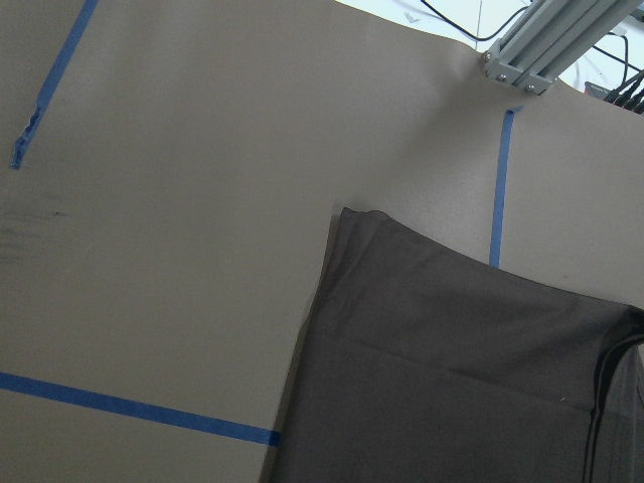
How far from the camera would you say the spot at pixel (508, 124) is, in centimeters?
46.9 centimeters

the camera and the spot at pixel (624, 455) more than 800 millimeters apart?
no

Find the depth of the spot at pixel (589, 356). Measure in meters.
0.414 meters

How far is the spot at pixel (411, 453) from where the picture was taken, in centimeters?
35.5 centimeters

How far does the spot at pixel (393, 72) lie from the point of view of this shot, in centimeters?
45.4 centimeters

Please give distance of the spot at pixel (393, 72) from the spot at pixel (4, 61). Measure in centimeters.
33.3 centimeters

